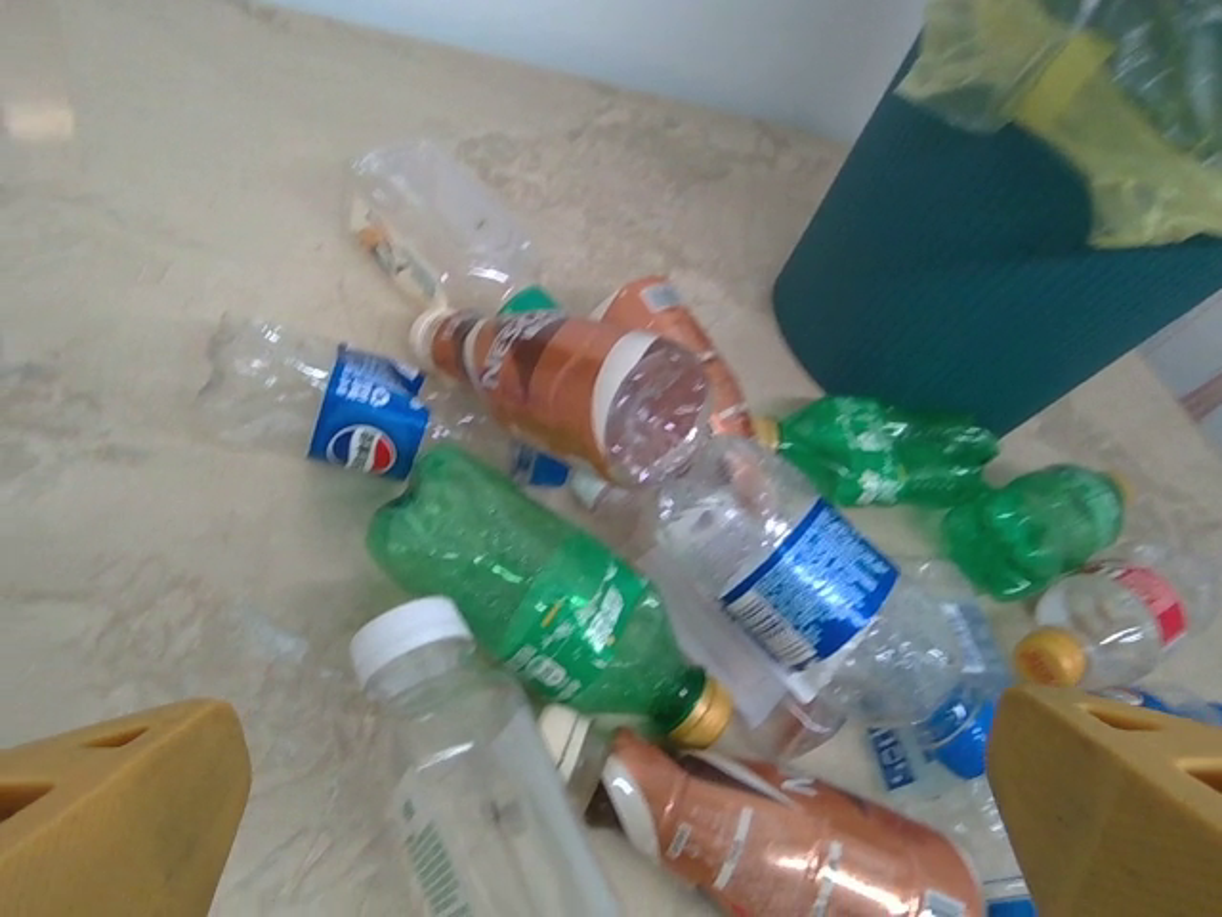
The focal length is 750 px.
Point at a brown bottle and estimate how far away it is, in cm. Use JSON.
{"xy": [778, 845], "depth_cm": 24.7}
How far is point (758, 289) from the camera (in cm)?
54.3
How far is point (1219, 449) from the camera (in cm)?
66.2
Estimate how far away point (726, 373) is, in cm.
38.2
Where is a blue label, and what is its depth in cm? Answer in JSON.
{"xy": [808, 600], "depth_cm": 26.8}
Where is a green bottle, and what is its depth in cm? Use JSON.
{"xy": [558, 610], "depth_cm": 26.9}
